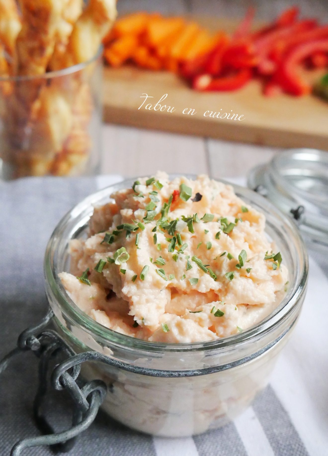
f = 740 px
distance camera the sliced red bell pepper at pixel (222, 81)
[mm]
I'd estimate 577 mm.

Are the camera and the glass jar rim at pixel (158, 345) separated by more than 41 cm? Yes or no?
No.

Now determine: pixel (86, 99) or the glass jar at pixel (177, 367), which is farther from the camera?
That's pixel (86, 99).

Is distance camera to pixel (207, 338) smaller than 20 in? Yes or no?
Yes.

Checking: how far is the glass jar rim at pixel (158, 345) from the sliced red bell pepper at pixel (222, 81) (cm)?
Close to 36.2 cm.

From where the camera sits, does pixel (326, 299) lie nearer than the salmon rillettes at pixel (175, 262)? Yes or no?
No.

